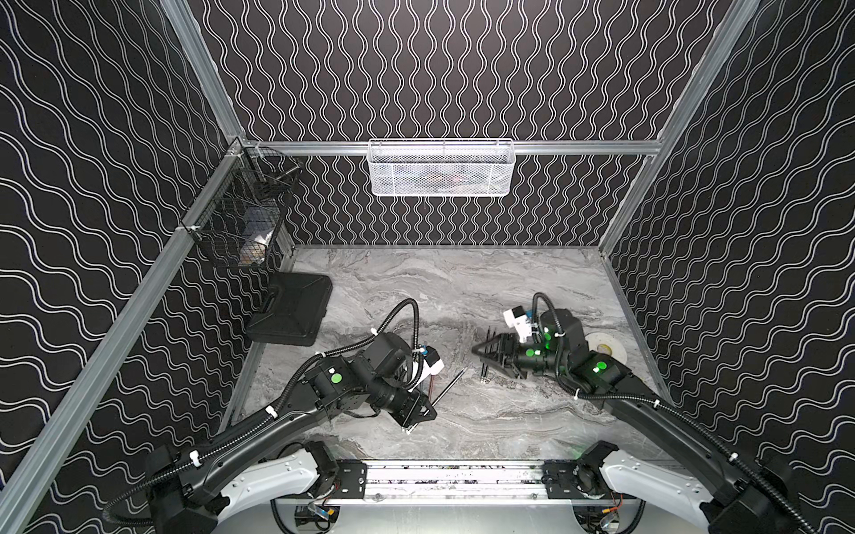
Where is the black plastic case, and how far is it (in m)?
(296, 302), 1.005 m
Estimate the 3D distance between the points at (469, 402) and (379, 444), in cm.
24.8
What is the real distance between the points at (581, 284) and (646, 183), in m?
0.363
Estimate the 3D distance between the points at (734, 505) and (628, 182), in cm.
92.4
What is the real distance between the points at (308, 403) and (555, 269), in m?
0.952
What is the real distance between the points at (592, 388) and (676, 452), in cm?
13.1
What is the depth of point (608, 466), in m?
0.629
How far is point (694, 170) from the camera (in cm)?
85.0
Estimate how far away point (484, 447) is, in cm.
80.9
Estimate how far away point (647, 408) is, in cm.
49.6
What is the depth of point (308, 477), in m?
0.617
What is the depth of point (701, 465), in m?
0.441
